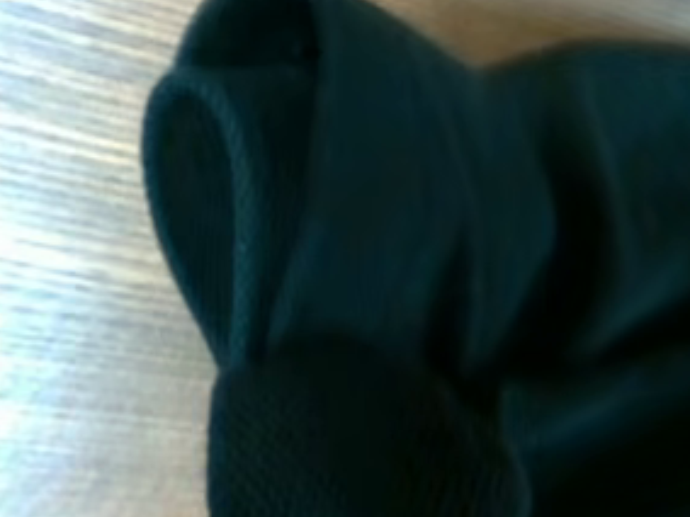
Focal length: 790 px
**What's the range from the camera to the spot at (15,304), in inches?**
Its depth is about 7.0 inches.

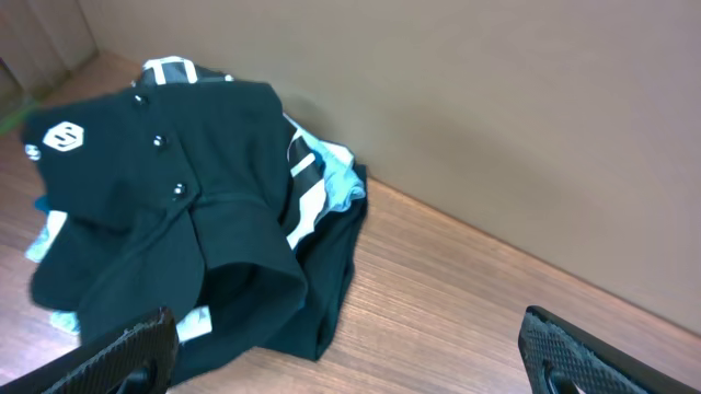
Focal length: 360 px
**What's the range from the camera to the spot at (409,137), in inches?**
Its depth is about 15.9 inches.

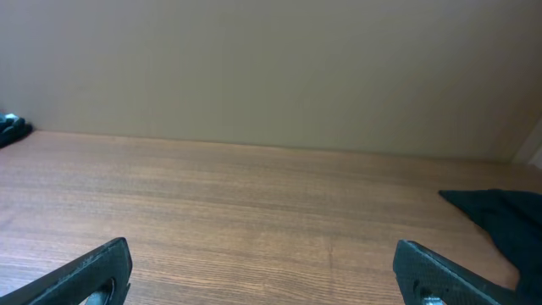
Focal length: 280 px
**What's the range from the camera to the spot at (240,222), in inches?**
Its depth is about 15.7 inches.

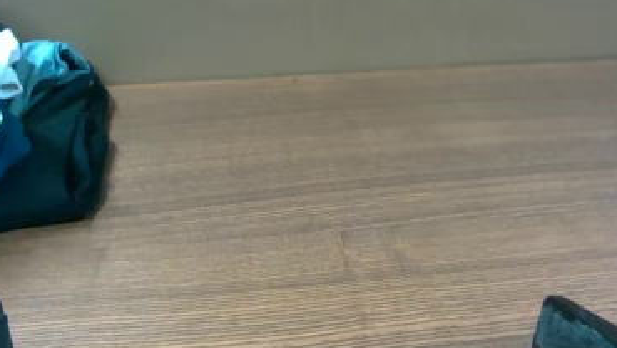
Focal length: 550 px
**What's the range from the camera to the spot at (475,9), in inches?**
Its depth is about 24.0 inches.

